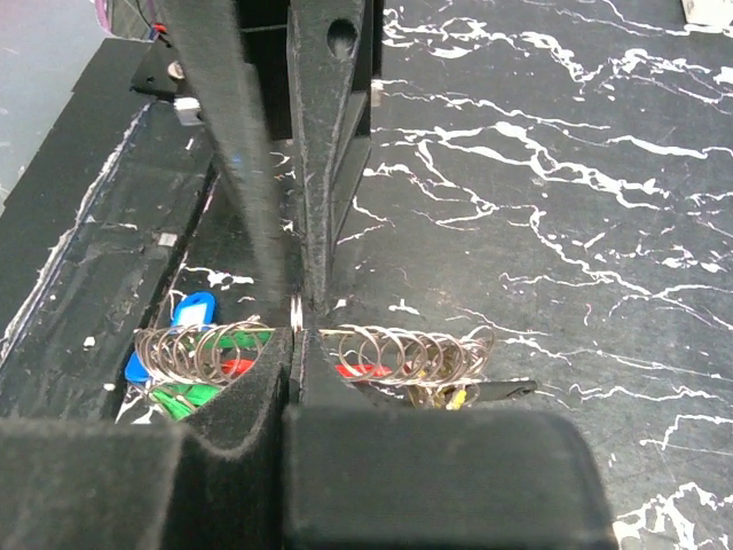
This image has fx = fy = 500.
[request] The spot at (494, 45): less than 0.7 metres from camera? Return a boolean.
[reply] true
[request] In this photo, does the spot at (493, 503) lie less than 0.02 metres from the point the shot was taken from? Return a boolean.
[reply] false
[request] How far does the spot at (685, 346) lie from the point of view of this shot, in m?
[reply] Somewhere near 0.281 metres.
